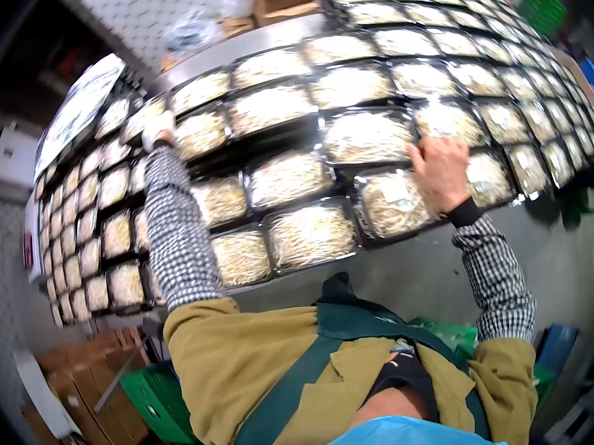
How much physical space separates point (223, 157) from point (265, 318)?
1.251ft

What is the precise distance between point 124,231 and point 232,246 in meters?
0.35

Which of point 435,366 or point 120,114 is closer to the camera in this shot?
point 435,366

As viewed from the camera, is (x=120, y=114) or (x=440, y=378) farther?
(x=120, y=114)

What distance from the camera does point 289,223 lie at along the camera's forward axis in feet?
1.49

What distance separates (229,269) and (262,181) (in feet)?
0.63

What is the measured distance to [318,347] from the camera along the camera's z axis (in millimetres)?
249

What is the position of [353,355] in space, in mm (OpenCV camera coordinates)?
(58, 140, 209)

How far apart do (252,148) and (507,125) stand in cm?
60.7

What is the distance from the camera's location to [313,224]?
0.44m

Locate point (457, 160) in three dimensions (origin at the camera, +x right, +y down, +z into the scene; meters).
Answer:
(0.250, -0.100, 0.292)

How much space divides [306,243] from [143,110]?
572 mm

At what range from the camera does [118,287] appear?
49.8 centimetres

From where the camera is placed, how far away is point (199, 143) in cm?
42.9

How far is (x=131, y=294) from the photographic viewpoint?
48.7cm

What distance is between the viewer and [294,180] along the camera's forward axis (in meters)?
0.46

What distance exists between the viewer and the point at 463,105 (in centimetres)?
37.2

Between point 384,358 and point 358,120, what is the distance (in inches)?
15.42

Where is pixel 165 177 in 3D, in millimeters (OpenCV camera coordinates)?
(-215, -74, 328)

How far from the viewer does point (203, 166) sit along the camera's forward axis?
50.3 cm
